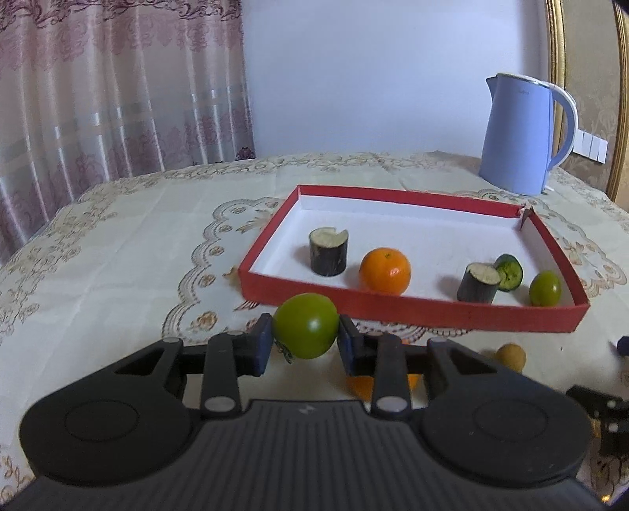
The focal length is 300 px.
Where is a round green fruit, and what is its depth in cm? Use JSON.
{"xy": [306, 320], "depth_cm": 13.3}
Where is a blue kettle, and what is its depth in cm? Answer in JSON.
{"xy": [518, 160], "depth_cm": 42.7}
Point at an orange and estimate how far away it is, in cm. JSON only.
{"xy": [385, 268], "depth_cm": 22.4}
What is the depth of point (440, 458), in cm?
4.2
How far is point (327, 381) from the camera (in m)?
0.179
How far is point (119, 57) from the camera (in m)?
0.616
